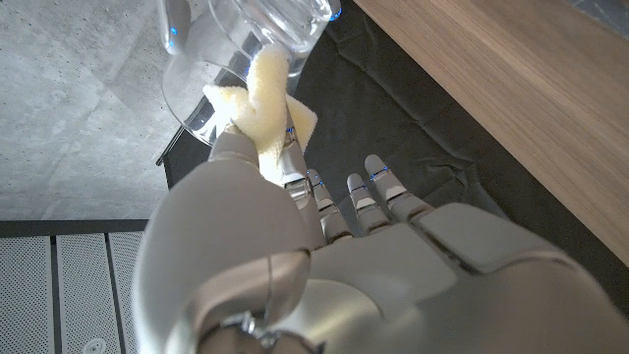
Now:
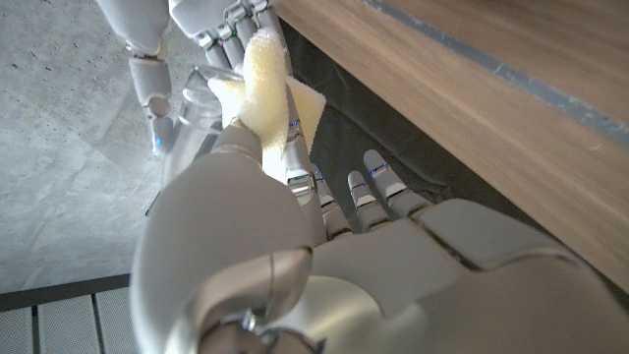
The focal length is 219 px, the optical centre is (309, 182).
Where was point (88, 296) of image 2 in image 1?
[102, 234]
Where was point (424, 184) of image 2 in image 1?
[446, 158]
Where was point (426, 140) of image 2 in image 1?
[456, 109]
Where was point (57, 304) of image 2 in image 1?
[73, 237]
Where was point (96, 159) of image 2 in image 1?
[109, 100]
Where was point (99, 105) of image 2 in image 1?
[112, 41]
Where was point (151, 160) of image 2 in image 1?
[164, 109]
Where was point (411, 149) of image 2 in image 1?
[438, 119]
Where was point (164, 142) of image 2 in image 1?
moved
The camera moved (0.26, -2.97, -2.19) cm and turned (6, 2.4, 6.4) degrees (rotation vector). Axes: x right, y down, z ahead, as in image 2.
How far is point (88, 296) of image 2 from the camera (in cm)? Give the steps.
Match in image 1: (102, 234)
Lens distortion: small, but non-square pixels can throw off triangulation
Depth ≈ 107.7 cm
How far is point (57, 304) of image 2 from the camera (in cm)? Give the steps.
Match in image 1: (73, 237)
Lens distortion: small, but non-square pixels can throw off triangulation
Depth ≈ 99.2 cm
